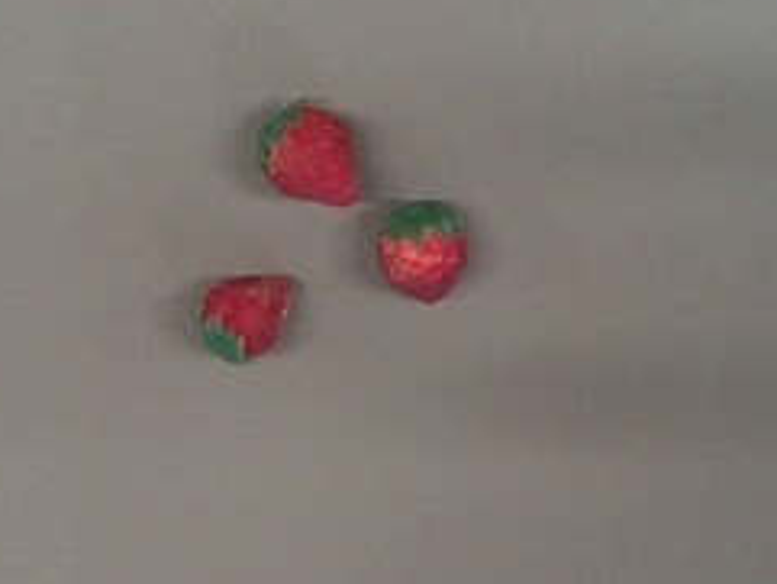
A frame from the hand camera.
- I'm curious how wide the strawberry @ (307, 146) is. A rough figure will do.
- 3 cm wide.
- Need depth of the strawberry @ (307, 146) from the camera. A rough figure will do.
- 42 cm.
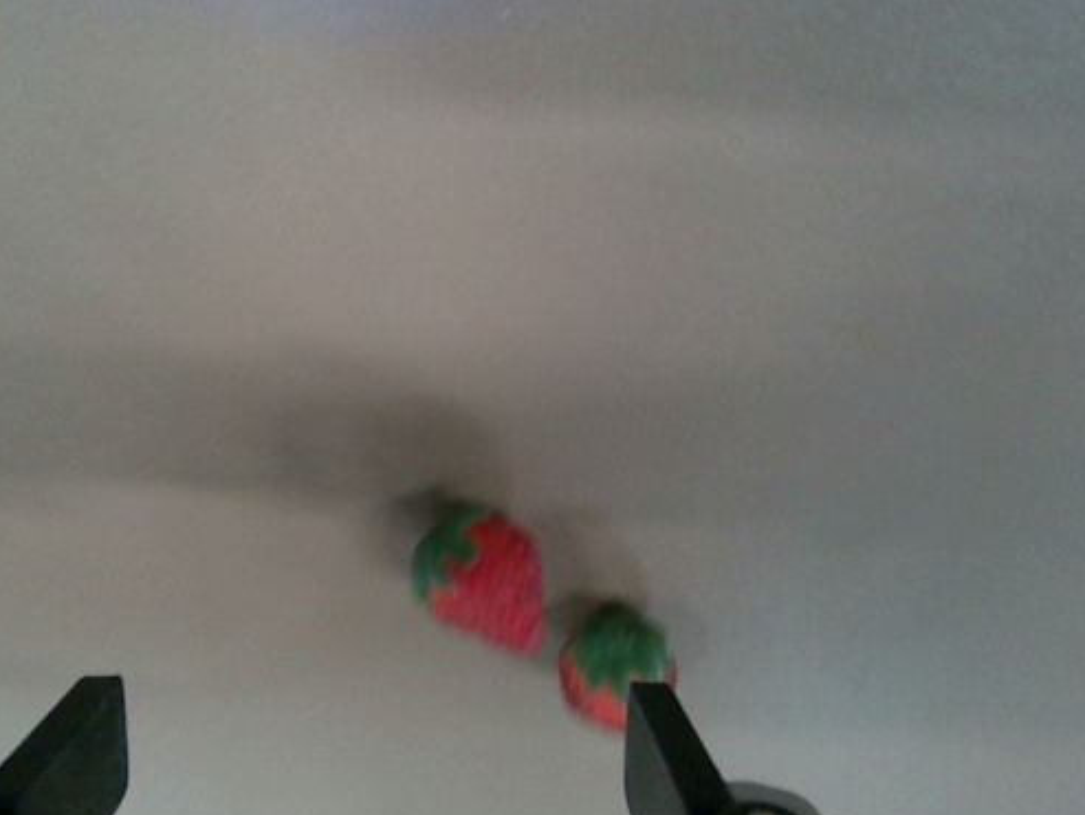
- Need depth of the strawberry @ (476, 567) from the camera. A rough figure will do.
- 20 cm.
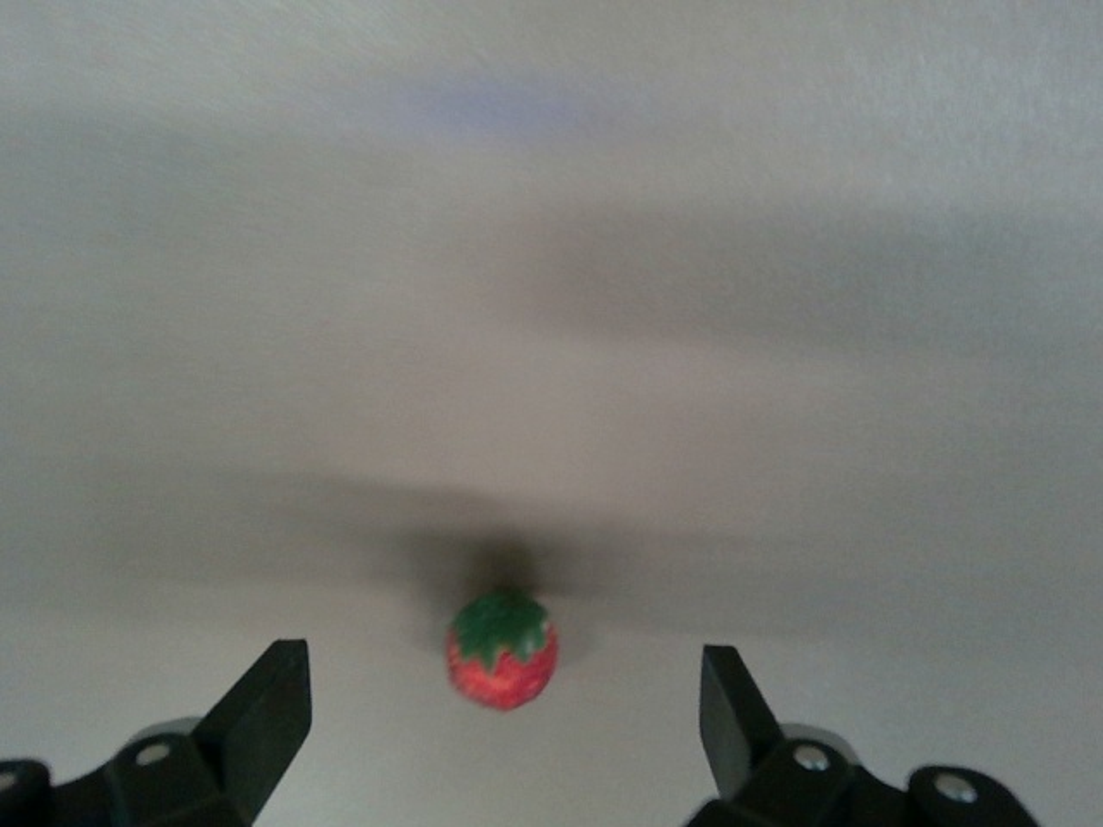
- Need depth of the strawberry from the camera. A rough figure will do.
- 18 cm.
